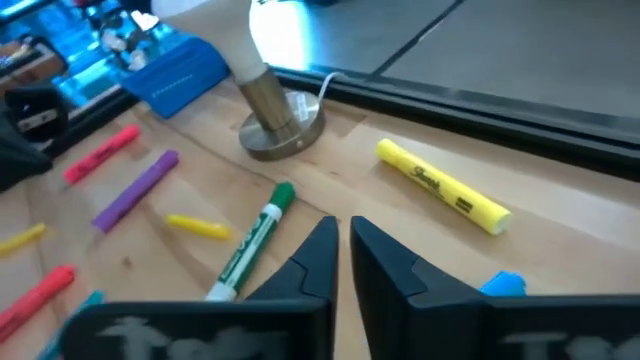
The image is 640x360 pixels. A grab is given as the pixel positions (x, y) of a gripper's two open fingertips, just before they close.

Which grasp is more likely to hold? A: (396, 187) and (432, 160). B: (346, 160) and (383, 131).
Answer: A

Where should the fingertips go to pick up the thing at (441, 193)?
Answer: [[414, 198], [448, 170]]

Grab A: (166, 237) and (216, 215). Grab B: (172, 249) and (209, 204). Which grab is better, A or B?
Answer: B

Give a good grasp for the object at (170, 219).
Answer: [[179, 254], [216, 205]]

